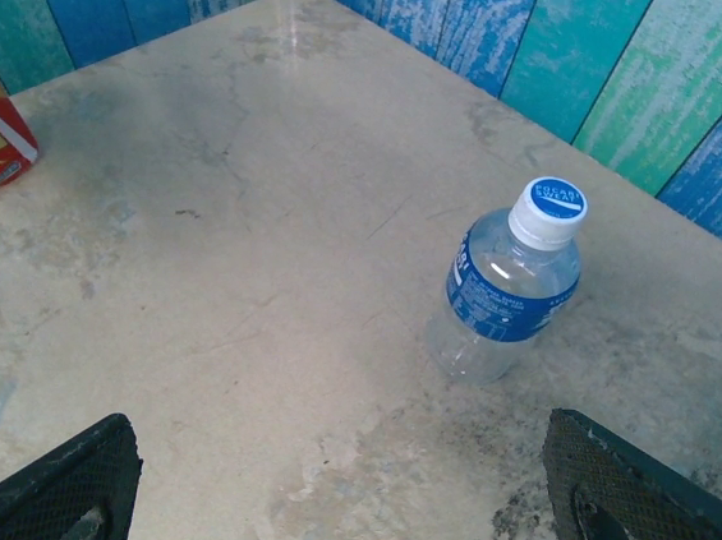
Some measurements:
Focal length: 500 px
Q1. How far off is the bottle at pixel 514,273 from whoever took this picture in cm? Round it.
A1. 25cm.

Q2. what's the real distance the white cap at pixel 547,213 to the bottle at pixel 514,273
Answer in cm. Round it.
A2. 4cm.

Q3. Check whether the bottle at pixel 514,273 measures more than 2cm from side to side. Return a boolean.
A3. True

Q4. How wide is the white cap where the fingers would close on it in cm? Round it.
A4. 3cm.

